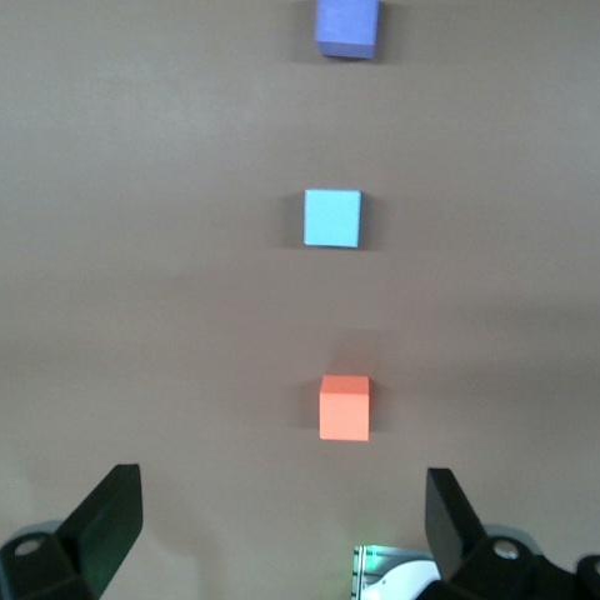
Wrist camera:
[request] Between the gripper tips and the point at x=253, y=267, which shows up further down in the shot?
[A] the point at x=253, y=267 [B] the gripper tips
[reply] B
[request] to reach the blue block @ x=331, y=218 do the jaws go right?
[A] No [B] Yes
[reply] B
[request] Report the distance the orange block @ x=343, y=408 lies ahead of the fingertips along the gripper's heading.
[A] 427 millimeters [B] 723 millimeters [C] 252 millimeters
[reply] A
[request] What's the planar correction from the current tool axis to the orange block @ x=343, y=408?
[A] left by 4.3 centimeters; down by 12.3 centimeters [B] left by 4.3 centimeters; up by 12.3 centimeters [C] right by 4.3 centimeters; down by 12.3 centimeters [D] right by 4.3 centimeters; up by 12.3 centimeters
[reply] C
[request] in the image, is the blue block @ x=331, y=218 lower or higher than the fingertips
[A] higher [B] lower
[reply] A
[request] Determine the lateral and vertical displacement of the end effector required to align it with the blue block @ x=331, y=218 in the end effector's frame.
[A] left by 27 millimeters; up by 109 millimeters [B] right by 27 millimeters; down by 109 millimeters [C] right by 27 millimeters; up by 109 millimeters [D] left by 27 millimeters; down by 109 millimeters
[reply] C
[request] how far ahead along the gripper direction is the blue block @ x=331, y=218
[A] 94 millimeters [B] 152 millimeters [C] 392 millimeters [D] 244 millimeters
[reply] C
